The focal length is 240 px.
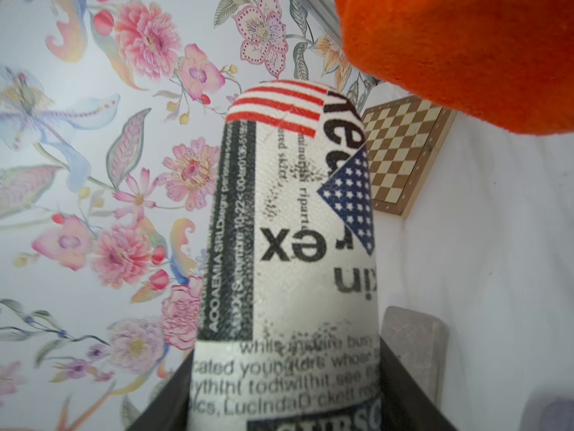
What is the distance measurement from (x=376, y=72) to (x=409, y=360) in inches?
10.74

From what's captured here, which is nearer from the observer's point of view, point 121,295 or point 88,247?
point 88,247

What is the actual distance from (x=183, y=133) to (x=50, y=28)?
25.4 centimetres

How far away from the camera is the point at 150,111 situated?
49.7 centimetres

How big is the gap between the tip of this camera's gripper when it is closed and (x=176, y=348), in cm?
59.1

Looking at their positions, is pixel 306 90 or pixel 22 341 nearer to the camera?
pixel 306 90

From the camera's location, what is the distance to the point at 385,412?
0.078 m

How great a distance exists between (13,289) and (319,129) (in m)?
0.635

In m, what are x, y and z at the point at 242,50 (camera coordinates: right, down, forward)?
(-0.103, -0.359, 0.557)

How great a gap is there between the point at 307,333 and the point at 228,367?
0.84 inches

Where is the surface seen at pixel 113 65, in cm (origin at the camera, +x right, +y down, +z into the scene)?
(-33.2, -26.9, 46.3)

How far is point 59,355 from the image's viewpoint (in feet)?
1.584

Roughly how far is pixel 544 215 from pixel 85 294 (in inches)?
28.64

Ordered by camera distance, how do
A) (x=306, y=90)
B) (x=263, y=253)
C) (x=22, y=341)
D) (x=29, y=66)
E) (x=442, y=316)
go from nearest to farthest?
(x=263, y=253) → (x=306, y=90) → (x=442, y=316) → (x=29, y=66) → (x=22, y=341)

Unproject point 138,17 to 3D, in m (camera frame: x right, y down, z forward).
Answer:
(-0.289, -0.363, 0.468)

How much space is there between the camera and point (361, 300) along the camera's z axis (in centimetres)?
7.3

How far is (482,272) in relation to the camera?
274 mm

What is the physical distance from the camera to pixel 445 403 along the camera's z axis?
0.833 feet

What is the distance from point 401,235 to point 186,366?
1.198 feet

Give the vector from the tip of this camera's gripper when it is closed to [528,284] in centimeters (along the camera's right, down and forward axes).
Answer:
(24.1, 1.6, 14.3)

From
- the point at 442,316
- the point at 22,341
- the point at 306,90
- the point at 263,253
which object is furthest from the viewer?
the point at 22,341

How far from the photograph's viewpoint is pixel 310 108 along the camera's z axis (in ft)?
0.286

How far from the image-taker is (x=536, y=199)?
0.261 m

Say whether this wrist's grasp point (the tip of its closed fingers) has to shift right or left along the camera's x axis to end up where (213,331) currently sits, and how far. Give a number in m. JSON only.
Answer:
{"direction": "left", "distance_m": 0.021}

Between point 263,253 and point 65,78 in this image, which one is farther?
point 65,78

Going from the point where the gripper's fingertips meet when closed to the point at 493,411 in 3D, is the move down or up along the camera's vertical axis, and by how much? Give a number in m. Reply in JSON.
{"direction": "down", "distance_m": 0.121}

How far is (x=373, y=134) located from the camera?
20.82 inches
